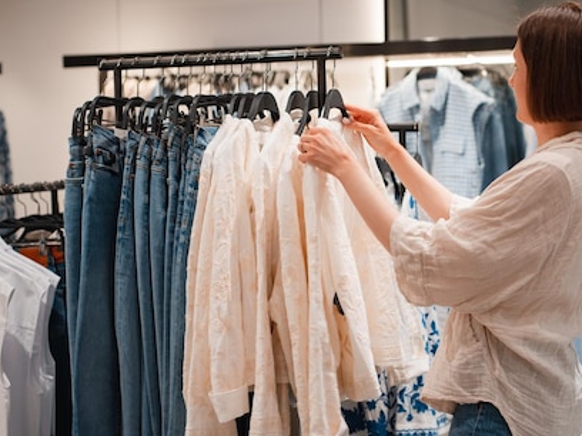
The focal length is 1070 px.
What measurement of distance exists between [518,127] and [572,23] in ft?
8.98

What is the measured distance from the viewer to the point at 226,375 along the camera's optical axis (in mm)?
2444

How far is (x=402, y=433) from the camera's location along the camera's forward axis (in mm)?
2897

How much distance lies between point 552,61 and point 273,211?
2.56ft

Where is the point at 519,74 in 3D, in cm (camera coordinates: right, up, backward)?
(46, 29, -214)

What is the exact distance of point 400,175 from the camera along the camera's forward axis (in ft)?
8.34

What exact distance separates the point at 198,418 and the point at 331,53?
95 cm

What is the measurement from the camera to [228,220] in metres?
2.47

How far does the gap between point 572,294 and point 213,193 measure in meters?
0.87

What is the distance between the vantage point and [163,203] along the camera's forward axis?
2691mm

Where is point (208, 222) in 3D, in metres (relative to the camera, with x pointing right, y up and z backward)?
(-0.19, -0.01, -2.51)

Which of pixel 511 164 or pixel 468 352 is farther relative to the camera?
pixel 511 164

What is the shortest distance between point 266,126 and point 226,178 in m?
0.24

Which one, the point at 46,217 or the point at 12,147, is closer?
the point at 46,217

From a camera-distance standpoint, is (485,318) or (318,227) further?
(318,227)

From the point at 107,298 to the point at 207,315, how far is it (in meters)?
0.42

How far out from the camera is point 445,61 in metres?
4.80

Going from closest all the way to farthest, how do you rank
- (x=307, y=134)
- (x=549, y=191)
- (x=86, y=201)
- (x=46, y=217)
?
1. (x=549, y=191)
2. (x=307, y=134)
3. (x=86, y=201)
4. (x=46, y=217)

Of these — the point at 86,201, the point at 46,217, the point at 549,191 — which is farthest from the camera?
the point at 46,217

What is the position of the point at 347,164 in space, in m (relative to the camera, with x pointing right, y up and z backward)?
(0.12, 0.11, -2.27)

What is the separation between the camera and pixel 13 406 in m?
3.23

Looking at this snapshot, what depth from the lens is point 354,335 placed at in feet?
7.96

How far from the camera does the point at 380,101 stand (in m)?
4.79
